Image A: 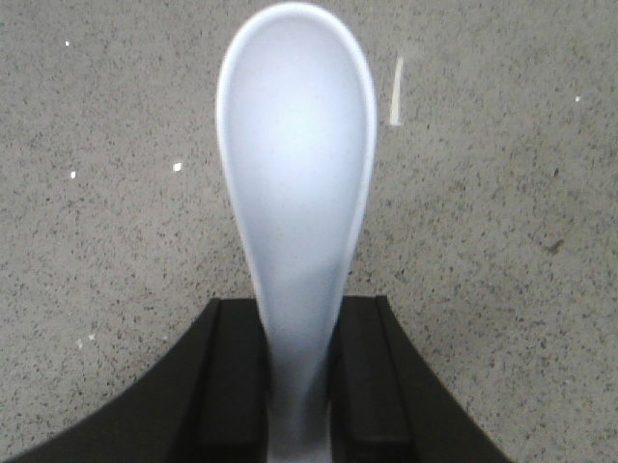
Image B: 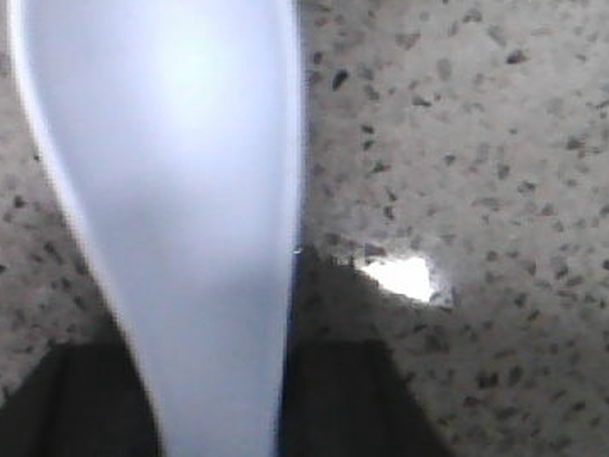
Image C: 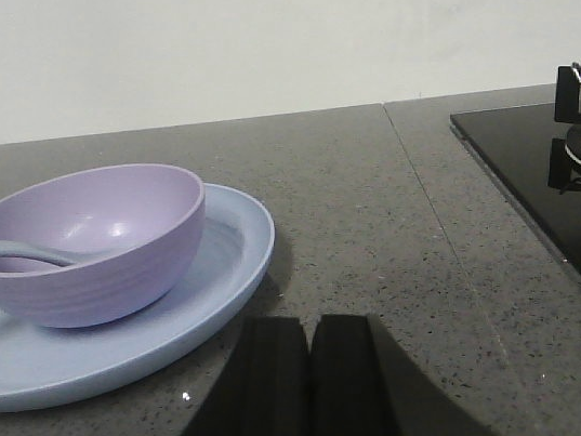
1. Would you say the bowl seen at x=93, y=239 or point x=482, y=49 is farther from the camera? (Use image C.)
Measured from the camera, the farther of the bowl seen at x=93, y=239 and point x=482, y=49 is point x=482, y=49.
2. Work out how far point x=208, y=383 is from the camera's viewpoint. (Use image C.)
Looking through the camera, point x=208, y=383 is about 254 millimetres away.
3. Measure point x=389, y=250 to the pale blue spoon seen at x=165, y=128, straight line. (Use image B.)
The distance separating point x=389, y=250 and the pale blue spoon seen at x=165, y=128 is roughly 39 millimetres.
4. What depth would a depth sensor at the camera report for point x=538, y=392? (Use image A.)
The distance between the camera and point x=538, y=392 comes out to 282 millimetres.
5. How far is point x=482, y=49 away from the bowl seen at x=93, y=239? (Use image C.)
In the real scene, point x=482, y=49 and the bowl seen at x=93, y=239 are separated by 495 millimetres, point to point.
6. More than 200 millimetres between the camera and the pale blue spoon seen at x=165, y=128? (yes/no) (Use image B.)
No
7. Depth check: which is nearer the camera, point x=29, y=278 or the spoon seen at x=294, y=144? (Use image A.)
Of the two, point x=29, y=278 and the spoon seen at x=294, y=144, the one nearest the camera is the spoon seen at x=294, y=144.
